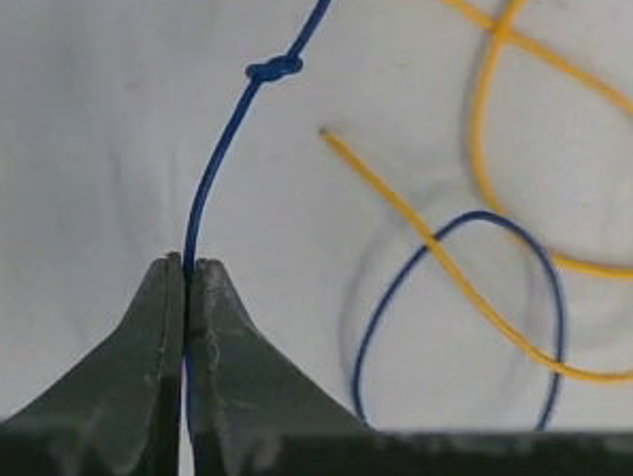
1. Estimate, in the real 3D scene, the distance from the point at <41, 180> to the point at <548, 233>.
About 10.9 centimeters, straight-line.
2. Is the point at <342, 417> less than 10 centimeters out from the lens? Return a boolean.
true
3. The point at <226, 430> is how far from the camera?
Around 7.8 centimeters.
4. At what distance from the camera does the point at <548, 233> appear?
About 18.8 centimeters.
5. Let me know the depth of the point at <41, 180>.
Around 17.1 centimeters.
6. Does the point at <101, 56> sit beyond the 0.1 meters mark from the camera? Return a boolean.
true
